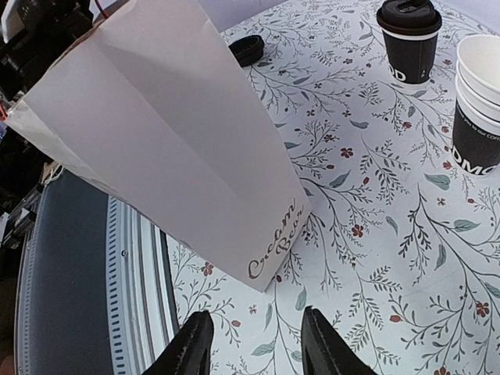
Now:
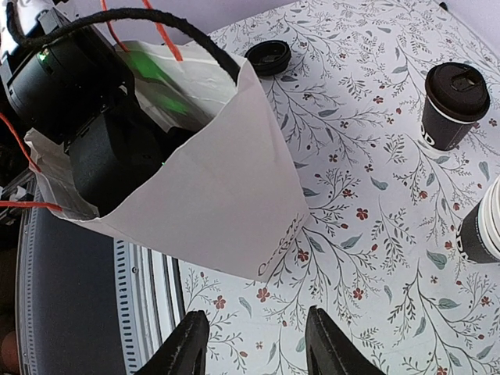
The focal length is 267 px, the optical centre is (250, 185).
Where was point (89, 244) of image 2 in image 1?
[84, 242]
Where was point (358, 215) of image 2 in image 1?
[342, 154]
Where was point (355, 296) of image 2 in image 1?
[355, 234]
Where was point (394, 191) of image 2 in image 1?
[376, 127]
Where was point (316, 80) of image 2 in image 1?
[289, 59]
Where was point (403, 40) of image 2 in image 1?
[366, 15]
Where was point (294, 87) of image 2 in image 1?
[270, 69]
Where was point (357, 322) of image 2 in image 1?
[363, 262]
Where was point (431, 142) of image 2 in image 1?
[403, 77]
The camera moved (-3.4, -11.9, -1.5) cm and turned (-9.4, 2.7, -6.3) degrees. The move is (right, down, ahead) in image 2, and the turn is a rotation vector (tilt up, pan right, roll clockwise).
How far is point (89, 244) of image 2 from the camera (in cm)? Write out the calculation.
Match in image 1: (84, 242)
Lens distortion: too large to triangulate
Depth by eye ~ 46.0 cm
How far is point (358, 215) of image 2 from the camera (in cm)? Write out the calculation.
Match in image 1: (342, 154)
Lens distortion: too large to triangulate
Depth by eye ~ 33.3 cm
